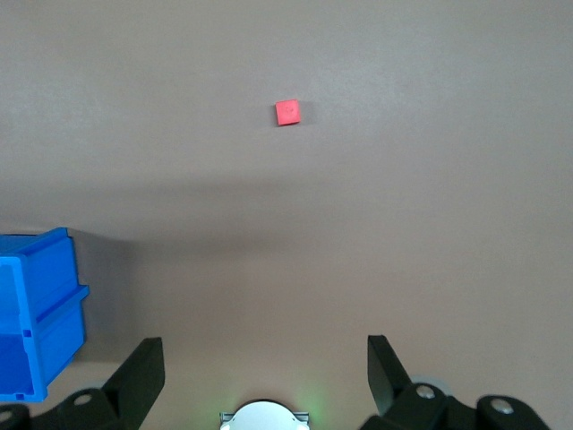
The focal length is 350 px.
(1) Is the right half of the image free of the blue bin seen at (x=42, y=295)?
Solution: yes
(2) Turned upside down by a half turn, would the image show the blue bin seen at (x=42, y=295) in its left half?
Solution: no
